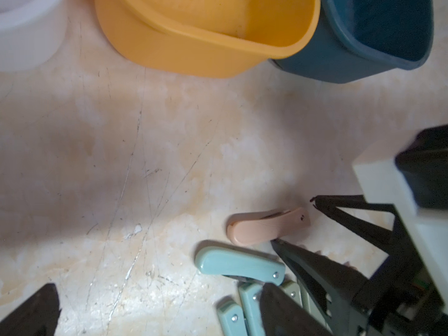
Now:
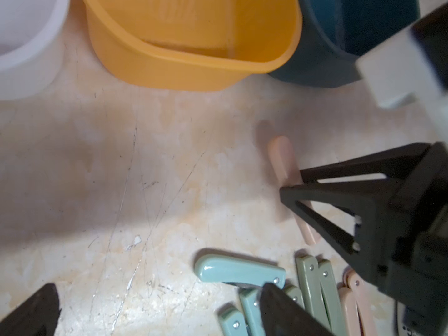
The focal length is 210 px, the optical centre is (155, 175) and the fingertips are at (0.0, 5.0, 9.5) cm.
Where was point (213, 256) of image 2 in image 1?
[214, 248]
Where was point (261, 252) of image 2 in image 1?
[261, 246]
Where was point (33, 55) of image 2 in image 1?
[34, 13]
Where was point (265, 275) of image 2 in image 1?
[265, 269]
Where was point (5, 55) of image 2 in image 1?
[2, 15]
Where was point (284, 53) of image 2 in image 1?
[302, 38]
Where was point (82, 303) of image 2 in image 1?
[79, 292]
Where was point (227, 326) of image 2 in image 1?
[225, 319]
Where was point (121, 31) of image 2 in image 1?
out of view
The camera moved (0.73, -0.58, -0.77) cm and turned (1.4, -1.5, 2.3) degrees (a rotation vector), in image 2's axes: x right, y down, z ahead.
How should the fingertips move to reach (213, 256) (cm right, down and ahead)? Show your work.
Same point in image 1: (214, 248)
Lens distortion: small, but non-square pixels can throw off triangulation
Estimated depth ≈ 19.2 cm
Right of the camera ≈ 5.3 cm
Down from the camera ≈ 6.9 cm
From the fingertips = (right, down, depth) − fingertips = (5.3, 6.9, 19.2) − (0.0, 5.0, 9.5) = (5.3, 1.9, 9.7) cm
Between the fingers? no
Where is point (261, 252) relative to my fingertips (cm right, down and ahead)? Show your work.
Same point in image 1: (261, 246)
Lens distortion: small
Without the rotation = (261, 246) rotated by (-1.4, 1.5, -2.3) degrees = (272, 248)
Parallax in x = 272 − 261 = 11 px
Pixels from centre = 272 − 155 = 117 px
Depth = (focal length × move right − pixels from centre × move ahead) ÷ parallax = (210 × 0.73 − 117 × (-0.77)) ÷ 11 = (153.3 − (-90.09)) ÷ 11 = 243.39 ÷ 11 = 22.1 cm
Right of the camera ≈ 11.0 cm
Down from the camera ≈ 7.6 cm
From the fingertips = (right, down, depth) − fingertips = (11.0, 7.6, 22.1) − (0.0, 5.0, 9.5) = (11.0, 2.6, 12.6) cm
Between the fingers? no
